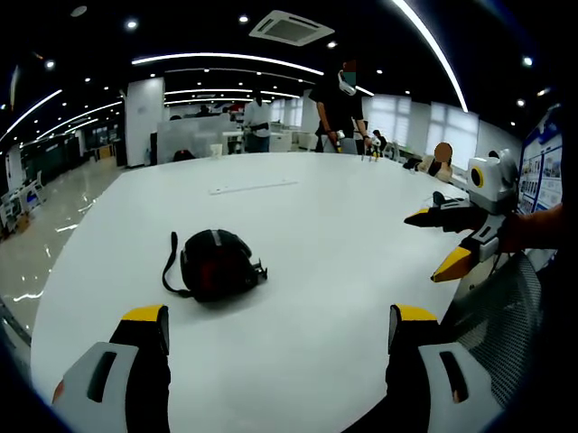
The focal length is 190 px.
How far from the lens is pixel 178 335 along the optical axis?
170 millimetres

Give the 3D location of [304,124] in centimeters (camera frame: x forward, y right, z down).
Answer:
(571.8, 67.4, -317.3)

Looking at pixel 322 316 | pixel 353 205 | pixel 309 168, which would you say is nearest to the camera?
pixel 322 316

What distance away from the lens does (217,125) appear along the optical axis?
3.465 ft

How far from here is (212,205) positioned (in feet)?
1.55

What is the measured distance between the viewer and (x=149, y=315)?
0.242 ft

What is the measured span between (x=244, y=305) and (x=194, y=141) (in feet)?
3.68

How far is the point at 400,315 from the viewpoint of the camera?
8.4cm

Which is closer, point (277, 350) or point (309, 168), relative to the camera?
point (277, 350)

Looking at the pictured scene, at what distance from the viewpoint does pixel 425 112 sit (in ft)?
11.82

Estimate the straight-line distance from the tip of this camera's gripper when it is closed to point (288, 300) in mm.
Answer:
132

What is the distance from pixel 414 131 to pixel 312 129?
3.25 meters

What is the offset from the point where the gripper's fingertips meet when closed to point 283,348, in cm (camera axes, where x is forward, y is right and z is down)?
(6.1, -0.5, 8.3)

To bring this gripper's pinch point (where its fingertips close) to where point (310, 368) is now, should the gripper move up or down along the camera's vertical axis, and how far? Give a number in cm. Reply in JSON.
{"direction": "down", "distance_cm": 9.7}

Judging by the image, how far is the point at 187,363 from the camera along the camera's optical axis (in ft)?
0.46

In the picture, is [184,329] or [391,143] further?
[391,143]

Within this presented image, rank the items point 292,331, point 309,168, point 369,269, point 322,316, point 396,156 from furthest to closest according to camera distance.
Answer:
point 396,156, point 309,168, point 369,269, point 322,316, point 292,331

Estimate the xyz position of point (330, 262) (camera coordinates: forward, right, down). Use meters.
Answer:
(0.310, 0.077, 0.072)

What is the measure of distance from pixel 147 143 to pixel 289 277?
5416mm

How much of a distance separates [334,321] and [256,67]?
564.6cm

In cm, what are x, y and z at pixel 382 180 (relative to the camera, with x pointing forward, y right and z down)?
(86.7, 49.8, -20.0)

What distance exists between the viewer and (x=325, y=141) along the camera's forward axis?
4.825ft

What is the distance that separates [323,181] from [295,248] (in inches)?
17.75

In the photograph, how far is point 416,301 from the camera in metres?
0.23

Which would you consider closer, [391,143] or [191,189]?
[191,189]

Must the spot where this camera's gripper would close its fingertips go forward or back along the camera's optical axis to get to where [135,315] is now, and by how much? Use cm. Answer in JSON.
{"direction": "back", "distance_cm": 4.6}

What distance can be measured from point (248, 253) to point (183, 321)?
0.12 metres
